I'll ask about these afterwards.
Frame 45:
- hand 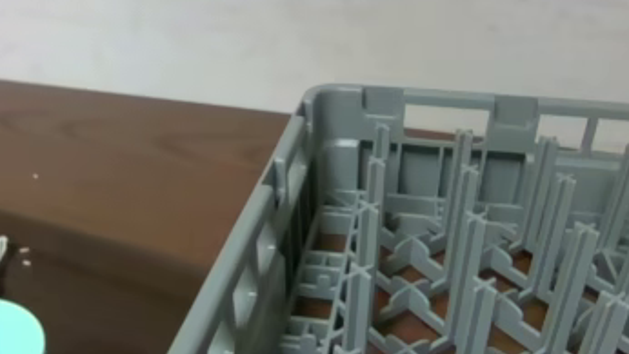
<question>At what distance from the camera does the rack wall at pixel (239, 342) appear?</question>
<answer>252 mm</answer>
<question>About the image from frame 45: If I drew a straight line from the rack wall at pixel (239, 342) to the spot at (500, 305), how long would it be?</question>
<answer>167 mm</answer>
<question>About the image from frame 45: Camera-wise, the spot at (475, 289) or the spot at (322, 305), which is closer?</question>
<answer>the spot at (475, 289)</answer>
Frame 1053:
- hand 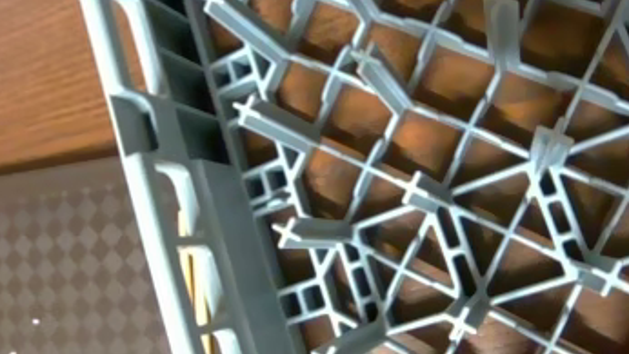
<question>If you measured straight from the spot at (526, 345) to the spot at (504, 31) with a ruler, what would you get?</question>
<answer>146 mm</answer>
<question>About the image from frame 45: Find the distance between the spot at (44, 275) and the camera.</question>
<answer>387 mm</answer>
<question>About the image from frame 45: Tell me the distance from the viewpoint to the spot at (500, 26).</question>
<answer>556 mm</answer>
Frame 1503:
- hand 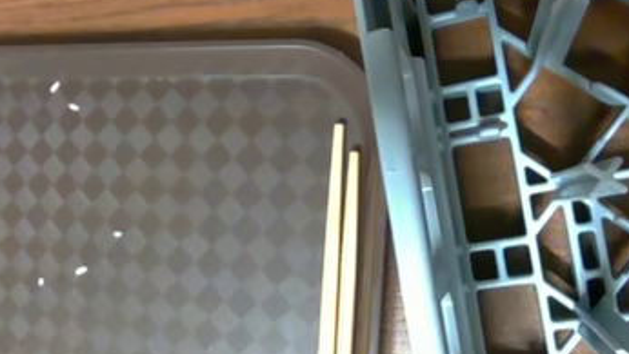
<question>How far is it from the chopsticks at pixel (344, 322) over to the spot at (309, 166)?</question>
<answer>75 mm</answer>
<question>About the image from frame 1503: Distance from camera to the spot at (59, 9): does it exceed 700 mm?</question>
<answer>no</answer>
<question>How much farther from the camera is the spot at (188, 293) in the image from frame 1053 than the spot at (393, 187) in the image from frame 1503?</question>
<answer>74 mm</answer>
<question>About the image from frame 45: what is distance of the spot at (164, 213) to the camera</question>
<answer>468 mm</answer>
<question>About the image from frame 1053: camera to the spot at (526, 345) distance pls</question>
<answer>277 mm</answer>
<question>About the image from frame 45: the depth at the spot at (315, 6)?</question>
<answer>596 mm</answer>
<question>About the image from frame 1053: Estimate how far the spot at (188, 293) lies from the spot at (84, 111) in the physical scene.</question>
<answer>195 mm</answer>
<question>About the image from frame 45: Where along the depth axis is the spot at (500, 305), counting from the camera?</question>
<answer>340 mm</answer>
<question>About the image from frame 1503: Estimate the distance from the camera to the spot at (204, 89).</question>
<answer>297 mm</answer>
